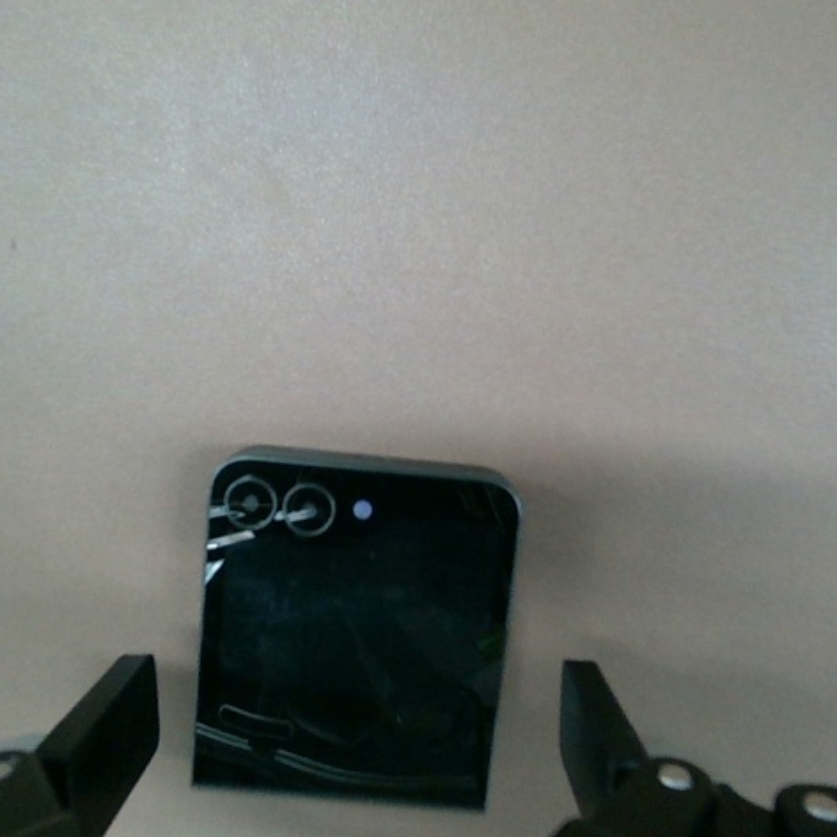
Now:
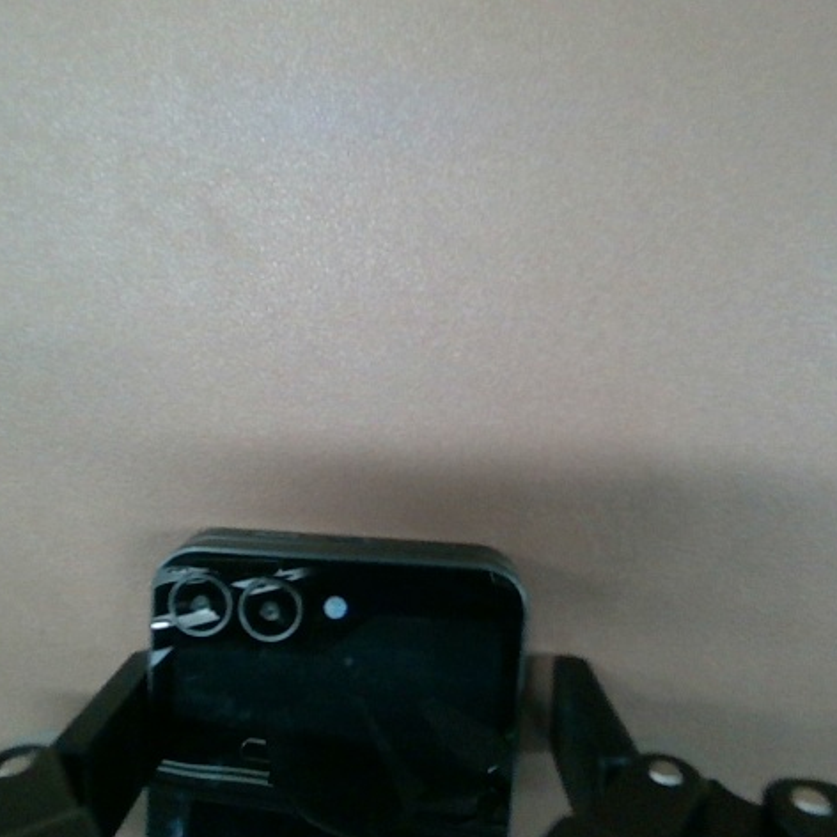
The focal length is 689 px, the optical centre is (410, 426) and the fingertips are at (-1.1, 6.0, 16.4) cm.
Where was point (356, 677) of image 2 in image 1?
[384, 568]
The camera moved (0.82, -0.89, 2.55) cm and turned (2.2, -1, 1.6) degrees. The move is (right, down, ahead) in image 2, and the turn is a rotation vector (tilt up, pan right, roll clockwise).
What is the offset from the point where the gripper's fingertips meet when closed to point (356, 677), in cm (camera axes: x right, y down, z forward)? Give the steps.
Same point in image 1: (384, 568)
Lens distortion: small
With the camera's turn undone = (384, 568) rotated by (-2.2, 1, -1.6) degrees = (400, 596)
Disparity in y = 596 - 677 = -81 px
Pixels from centre = 596 - 426 = 170 px
Depth = (focal length × move down - pixels from centre × move ahead) / disparity = (689 × (-0.89) - 170 × 2.55) / (-81) = (-613.21 - 433.5) / (-81) = -1046.71 / (-81) = 12.9 cm
Right of the camera = (x - centre x) × depth / focal length = (356 - 410) × 12.9 / 689 = -1.0 cm
Down from the camera = (y - centre y) × depth / focal length = (677 - 426) × 12.9 / 689 = 4.7 cm
From the fingertips = (right, down, depth) - fingertips = (-1.0, 4.7, 12.9) - (-1.1, 6.0, 16.4) = (0.1, -1.3, -3.5) cm
If I closed now, would that point be between the fingertips? maybe
